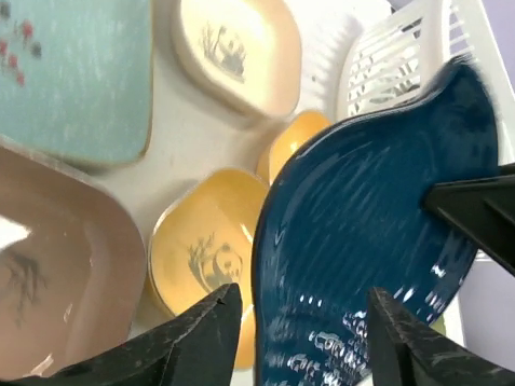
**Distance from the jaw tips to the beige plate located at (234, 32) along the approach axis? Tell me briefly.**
The beige plate located at (234, 32): 34.4 centimeters.

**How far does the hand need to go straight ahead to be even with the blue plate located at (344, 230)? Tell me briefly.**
Roughly 6.2 centimeters ahead of the tips.

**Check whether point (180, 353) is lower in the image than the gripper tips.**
Yes.

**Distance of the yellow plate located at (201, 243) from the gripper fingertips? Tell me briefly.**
My estimate: 22.2 centimeters.

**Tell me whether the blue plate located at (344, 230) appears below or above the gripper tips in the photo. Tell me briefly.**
The blue plate located at (344, 230) appears above the gripper tips in the photo.

